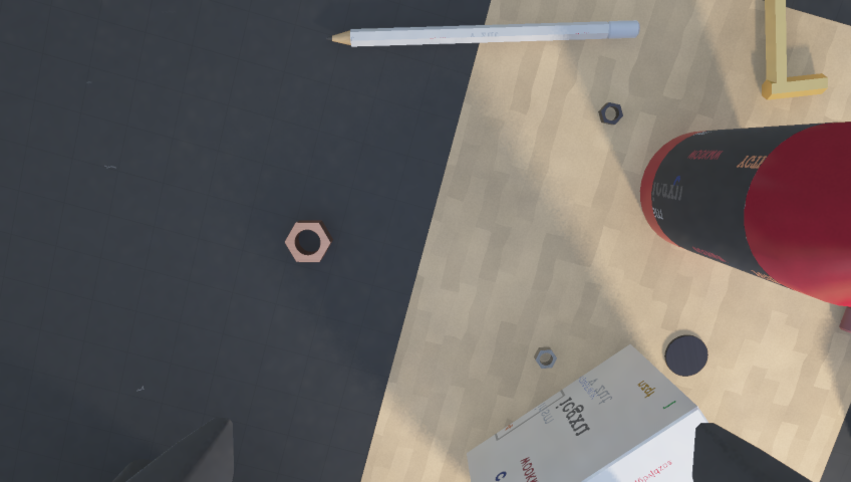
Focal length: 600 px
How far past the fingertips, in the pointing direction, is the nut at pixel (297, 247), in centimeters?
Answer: about 16.9 cm
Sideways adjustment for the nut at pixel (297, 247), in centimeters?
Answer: left: 7.0 cm
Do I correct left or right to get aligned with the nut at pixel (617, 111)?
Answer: right
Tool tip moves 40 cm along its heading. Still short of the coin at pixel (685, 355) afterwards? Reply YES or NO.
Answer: NO
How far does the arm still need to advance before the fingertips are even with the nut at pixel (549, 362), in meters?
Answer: about 0.175 m
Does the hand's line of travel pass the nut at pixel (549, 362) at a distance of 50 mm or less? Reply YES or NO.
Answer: NO
